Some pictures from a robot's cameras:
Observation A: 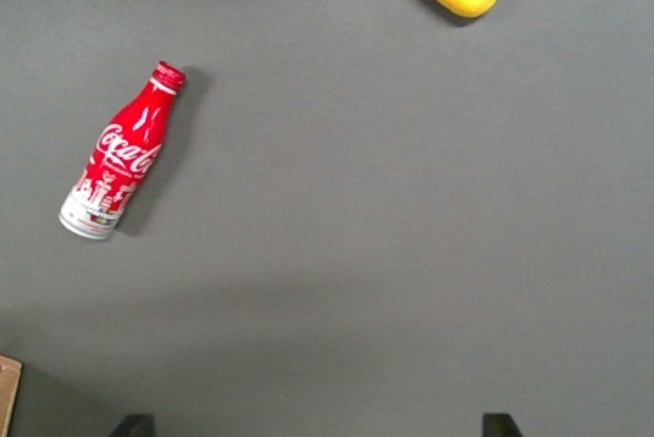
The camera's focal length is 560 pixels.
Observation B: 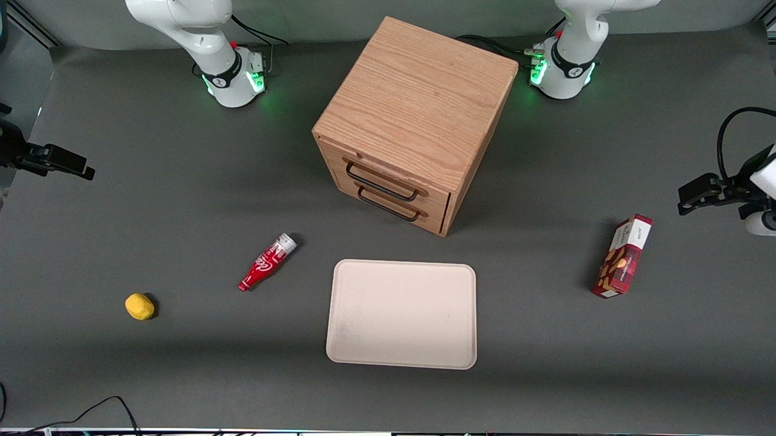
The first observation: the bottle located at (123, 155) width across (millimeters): 54
